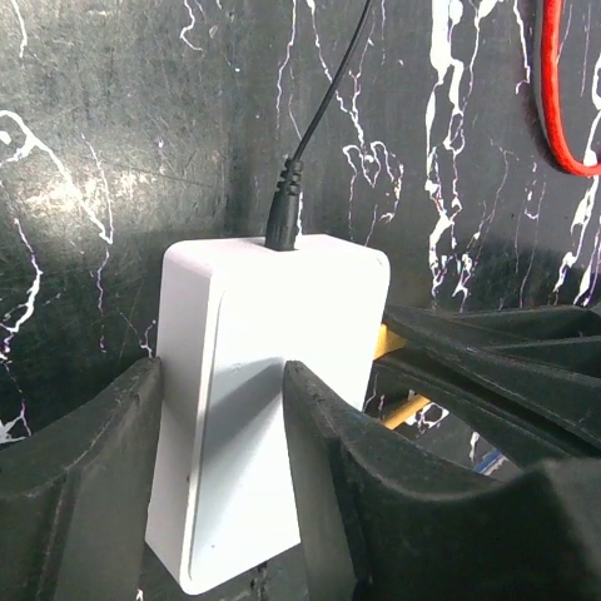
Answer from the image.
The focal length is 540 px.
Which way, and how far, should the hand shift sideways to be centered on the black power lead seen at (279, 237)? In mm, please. 16 mm to the right, approximately.
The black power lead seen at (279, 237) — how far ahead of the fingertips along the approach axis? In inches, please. 0.9 in from the fingertips.
